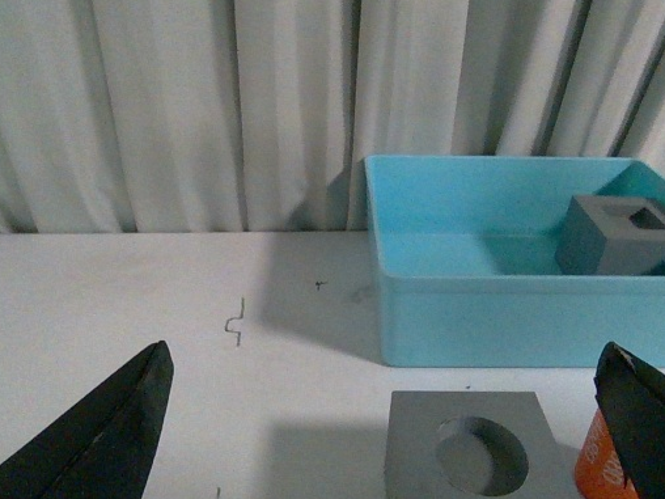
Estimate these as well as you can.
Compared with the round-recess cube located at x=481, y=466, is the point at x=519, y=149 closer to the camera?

no

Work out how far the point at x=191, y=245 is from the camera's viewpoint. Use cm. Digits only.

61.2

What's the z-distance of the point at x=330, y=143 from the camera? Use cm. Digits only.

56.9

